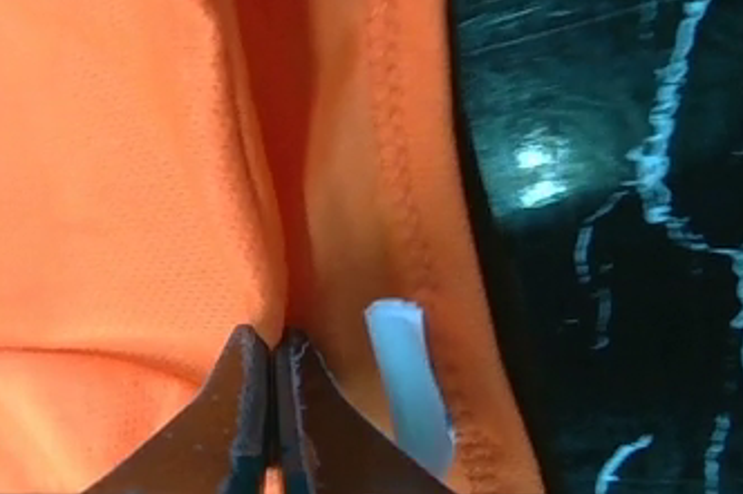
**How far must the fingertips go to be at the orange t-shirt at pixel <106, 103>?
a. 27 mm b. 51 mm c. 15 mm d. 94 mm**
b.

